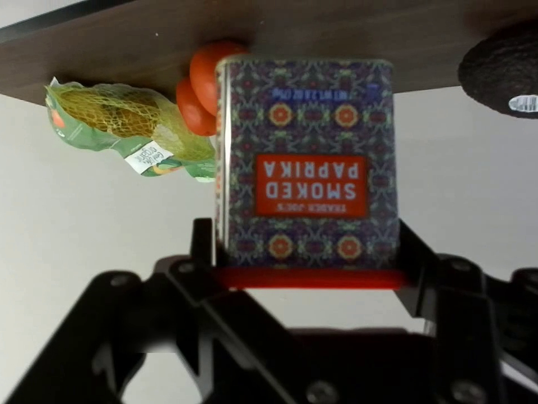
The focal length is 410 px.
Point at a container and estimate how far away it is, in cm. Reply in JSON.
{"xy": [308, 134], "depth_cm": 13.9}
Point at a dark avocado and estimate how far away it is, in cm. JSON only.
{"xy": [523, 67], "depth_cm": 28.3}
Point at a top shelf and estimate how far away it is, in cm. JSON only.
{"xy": [121, 45], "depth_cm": 33.6}
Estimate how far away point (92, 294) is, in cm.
10.8
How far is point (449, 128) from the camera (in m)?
0.555
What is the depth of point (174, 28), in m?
0.307
